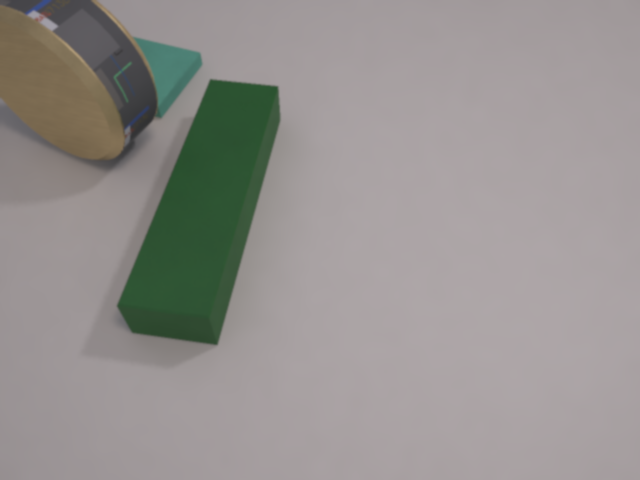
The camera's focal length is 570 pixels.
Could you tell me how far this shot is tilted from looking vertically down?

approx. 36 degrees

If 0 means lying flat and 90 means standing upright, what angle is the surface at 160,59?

approx. 0 degrees

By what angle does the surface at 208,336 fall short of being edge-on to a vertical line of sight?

approx. 0 degrees

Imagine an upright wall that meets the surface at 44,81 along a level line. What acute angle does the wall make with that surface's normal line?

approx. 90 degrees

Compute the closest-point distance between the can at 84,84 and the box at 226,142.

approx. 0.019 meters

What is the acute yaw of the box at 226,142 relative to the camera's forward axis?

approx. 8 degrees

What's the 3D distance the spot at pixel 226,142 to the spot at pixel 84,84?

approx. 0.067 meters

